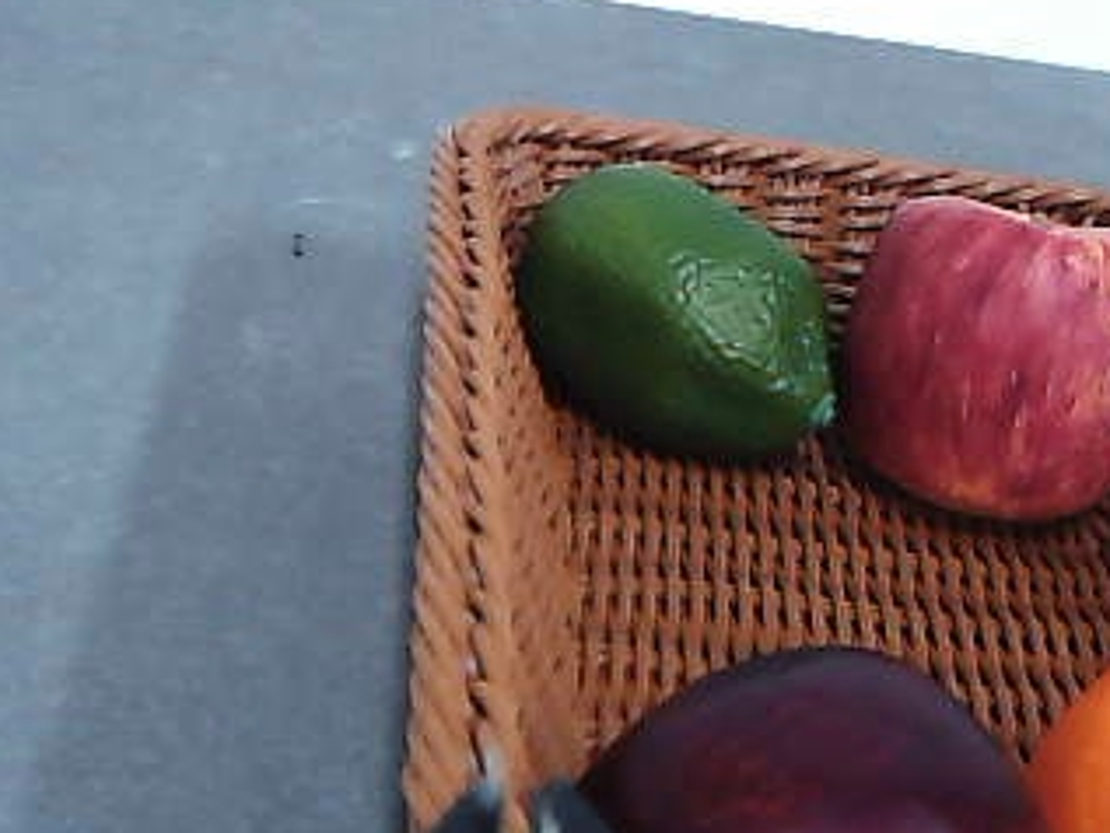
(1) Is the green fruit located at <677, 316> wider than 11 centimetres across?
Solution: No
(2) Which horizontal direction does the wicker basket located at <593, 568> take toward the red-yellow apple located at <1013, 334> in this image, right or left?
Solution: Right
(3) Someone wants to drag the green fruit located at <677, 316> to the red-yellow apple located at <1013, 334>. Do they drag it right or left in the picture?
Solution: Right
(4) Which way does the wicker basket located at <593, 568> have to go in the picture to reach the red-yellow apple located at <1013, 334>? Up or down?
Solution: Up
(5) Is the green fruit located at <677, 316> down or up from the wicker basket located at <593, 568>, going by the image?
Solution: Up
